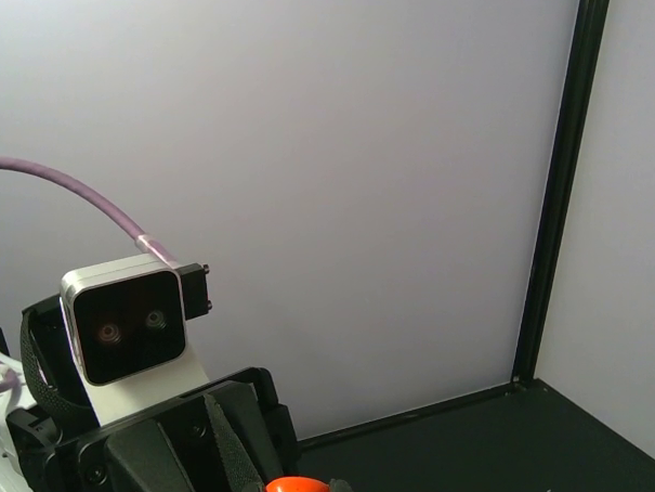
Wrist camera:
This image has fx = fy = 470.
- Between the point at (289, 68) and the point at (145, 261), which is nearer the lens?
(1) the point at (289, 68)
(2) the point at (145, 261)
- (2)
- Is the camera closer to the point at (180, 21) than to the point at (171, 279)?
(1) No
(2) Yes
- (1)
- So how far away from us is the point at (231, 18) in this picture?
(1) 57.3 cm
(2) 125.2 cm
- (1)
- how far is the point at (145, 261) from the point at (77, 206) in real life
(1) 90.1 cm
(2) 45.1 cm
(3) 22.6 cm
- (2)
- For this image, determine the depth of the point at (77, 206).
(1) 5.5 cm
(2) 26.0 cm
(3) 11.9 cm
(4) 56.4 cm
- (4)
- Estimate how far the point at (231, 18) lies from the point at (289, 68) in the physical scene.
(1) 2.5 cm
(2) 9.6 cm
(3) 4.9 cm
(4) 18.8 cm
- (2)
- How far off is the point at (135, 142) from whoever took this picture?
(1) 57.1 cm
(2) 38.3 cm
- (1)
